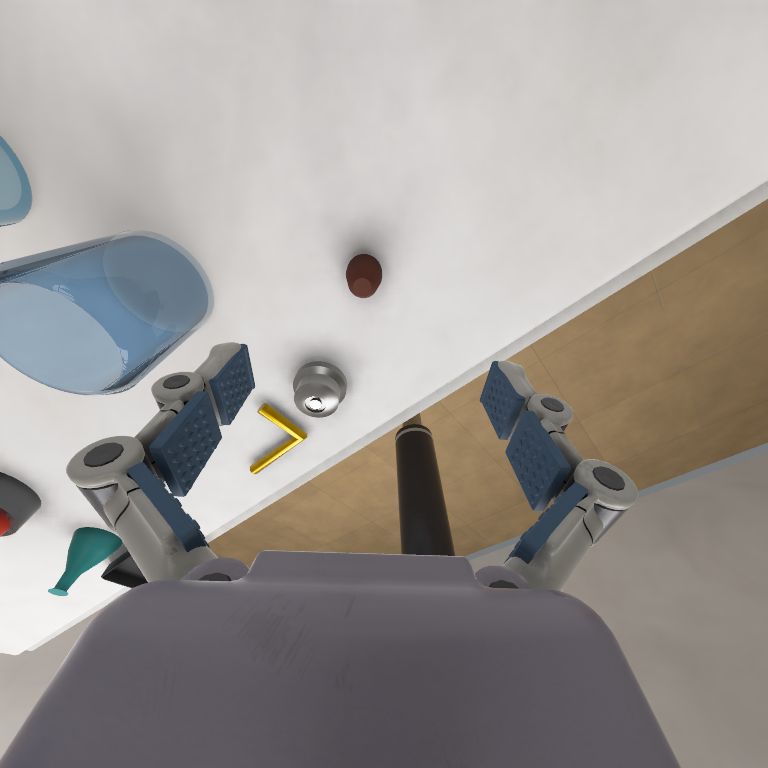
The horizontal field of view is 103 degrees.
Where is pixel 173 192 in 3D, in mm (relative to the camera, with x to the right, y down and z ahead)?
(-135, -122, 195)

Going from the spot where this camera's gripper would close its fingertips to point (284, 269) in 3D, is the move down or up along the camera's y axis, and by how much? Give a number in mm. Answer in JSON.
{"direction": "up", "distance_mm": 78}

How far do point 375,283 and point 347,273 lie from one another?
0.91 inches

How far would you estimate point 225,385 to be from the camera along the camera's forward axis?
114 millimetres

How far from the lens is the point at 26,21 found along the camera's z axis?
15.3 cm

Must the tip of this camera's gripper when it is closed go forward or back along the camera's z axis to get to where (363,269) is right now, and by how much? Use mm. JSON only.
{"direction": "forward", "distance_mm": 58}

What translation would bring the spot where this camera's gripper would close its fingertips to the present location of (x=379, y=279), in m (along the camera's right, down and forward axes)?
(0.003, -0.066, 0.069)

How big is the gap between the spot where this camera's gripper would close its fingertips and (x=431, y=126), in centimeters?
15.3

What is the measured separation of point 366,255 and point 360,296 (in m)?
0.035

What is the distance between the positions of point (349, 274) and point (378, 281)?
0.065ft

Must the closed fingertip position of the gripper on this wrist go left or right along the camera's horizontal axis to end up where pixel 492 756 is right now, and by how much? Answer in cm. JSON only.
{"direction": "right", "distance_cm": 1.8}

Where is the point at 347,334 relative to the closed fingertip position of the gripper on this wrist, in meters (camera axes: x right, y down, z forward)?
(-0.025, -0.036, 0.114)

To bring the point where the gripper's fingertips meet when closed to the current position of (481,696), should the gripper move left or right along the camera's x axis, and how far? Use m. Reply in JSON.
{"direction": "right", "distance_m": 0.018}

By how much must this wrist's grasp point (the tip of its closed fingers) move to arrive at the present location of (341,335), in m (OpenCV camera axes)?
(-0.030, -0.035, 0.115)

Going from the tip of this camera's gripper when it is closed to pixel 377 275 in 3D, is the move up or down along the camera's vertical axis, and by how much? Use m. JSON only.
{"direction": "up", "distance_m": 0.067}

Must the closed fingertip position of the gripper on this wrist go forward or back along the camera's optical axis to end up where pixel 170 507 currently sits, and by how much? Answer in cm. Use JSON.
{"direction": "back", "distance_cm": 7.2}

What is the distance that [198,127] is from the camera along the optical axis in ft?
0.580

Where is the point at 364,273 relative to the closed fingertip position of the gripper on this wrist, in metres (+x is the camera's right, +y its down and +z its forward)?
(-0.007, -0.066, 0.056)

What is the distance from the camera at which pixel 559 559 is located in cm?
7.0

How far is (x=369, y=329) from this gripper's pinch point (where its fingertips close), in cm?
11.9
